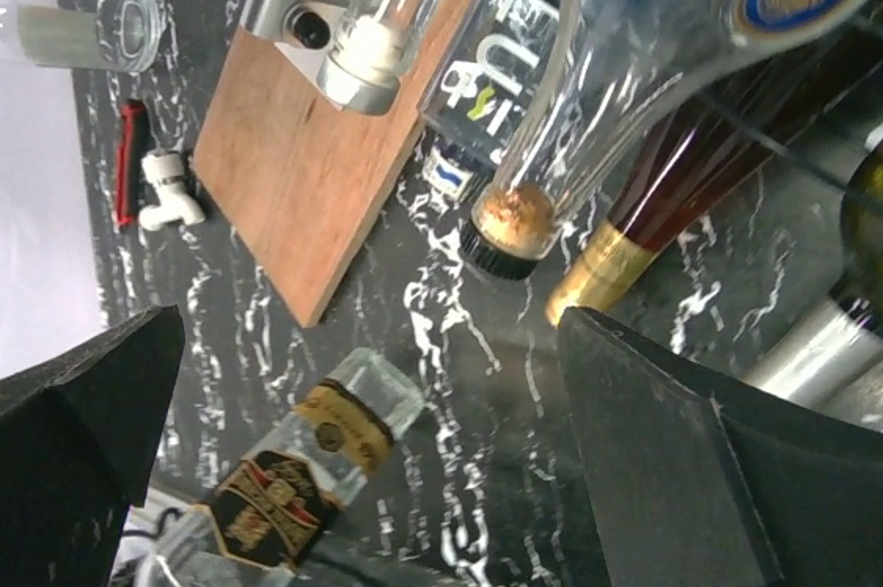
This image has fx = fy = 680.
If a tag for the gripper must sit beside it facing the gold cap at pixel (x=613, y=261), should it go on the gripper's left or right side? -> right
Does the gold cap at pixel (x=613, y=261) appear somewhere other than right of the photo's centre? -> no
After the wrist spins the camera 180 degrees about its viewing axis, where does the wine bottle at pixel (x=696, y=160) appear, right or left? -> left
